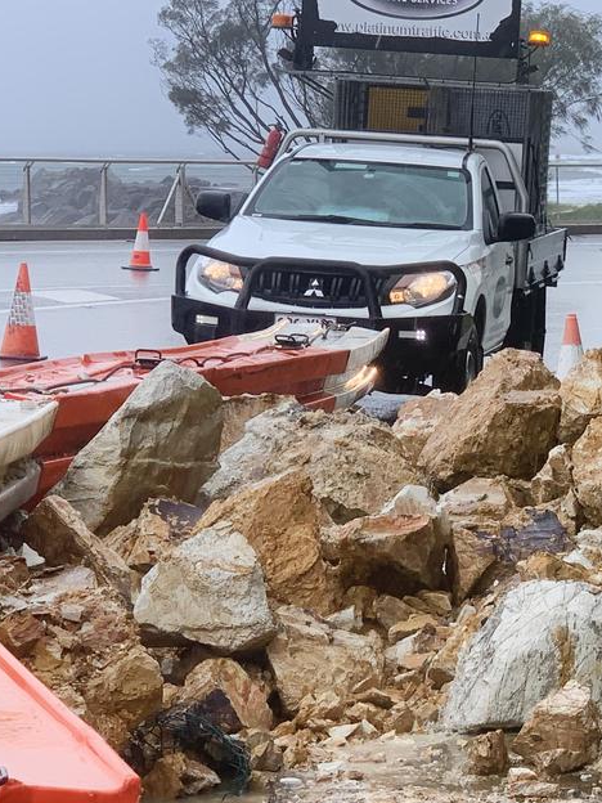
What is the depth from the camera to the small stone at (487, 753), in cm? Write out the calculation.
Edge pixels: (487, 731), (487, 776)
Real size across the view ~ 13.5 cm
Size in pixels = 776 - 731 = 45 px
Focal length ~ 1810 px
Distance = focal length * real size / size in pixels = 1810 * 13.5 / 45 = 543.0 cm
